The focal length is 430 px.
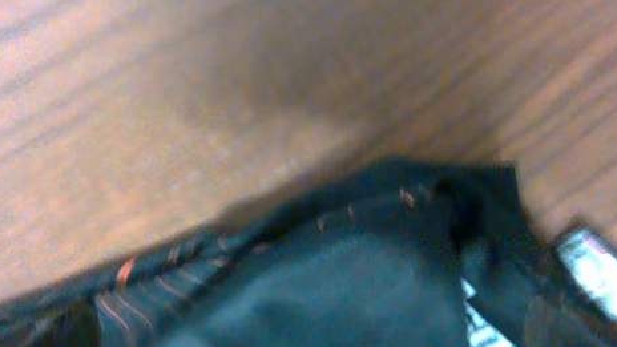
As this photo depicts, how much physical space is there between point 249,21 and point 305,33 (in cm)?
2.3

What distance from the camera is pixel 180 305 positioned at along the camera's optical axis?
168 mm

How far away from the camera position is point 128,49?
178mm

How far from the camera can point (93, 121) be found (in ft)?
0.602

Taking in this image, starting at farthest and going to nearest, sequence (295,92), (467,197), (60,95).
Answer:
(60,95), (295,92), (467,197)

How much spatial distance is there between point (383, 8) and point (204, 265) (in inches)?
4.62

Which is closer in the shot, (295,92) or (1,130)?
(295,92)

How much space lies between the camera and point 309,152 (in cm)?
16.3

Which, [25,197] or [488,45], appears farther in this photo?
[25,197]

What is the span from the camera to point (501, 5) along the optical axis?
0.480 ft

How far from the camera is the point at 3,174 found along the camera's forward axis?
0.195m

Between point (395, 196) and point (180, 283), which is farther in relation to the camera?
point (180, 283)

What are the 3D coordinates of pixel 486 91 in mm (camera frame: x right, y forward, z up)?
(61, 148, 28)

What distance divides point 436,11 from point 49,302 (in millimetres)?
202

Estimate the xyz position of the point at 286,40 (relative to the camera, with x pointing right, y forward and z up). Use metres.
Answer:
(-0.008, 0.164, 0.050)

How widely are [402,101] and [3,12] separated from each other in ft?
0.591

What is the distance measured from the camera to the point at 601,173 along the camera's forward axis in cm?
14.2

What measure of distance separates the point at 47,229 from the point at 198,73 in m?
0.099

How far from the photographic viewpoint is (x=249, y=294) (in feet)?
0.495

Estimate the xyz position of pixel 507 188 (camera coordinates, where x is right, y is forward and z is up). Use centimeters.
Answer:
(6.7, 14.5, -0.5)

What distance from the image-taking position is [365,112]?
0.158 metres

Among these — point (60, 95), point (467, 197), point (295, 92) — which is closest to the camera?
point (467, 197)

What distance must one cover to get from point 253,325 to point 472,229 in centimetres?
8.1
